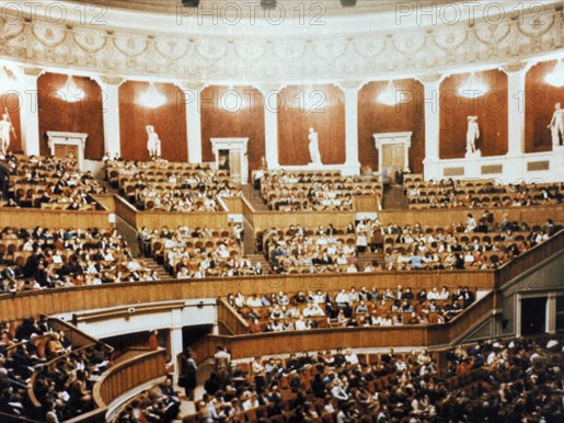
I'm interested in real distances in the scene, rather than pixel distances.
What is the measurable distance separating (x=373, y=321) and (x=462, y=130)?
6.65 metres

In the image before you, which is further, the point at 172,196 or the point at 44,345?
the point at 172,196

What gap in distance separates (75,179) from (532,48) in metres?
10.4

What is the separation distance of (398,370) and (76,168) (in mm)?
8351

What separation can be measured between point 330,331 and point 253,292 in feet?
5.50

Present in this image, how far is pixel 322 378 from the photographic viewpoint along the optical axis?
852 centimetres

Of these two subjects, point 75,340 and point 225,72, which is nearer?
point 75,340

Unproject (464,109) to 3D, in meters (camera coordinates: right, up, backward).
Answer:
(4.49, 2.51, -15.56)

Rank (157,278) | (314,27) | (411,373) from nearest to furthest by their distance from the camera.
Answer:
1. (411,373)
2. (157,278)
3. (314,27)

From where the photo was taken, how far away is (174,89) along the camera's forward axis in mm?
16132

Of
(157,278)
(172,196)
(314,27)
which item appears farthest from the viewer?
(314,27)

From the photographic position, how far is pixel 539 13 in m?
14.0

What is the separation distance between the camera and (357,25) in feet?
52.0

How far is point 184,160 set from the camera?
53.3 feet

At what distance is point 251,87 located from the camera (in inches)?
644

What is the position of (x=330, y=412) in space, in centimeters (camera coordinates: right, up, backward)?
(57, -238, -753)

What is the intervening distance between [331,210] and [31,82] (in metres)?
7.36

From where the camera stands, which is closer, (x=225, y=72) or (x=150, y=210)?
(x=150, y=210)

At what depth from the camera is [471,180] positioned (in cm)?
1507

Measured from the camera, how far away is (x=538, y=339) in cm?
1115

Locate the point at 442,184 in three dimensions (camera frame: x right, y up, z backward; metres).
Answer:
(3.69, 0.61, -14.51)

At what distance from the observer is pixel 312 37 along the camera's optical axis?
628 inches

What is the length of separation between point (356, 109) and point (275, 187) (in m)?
3.66
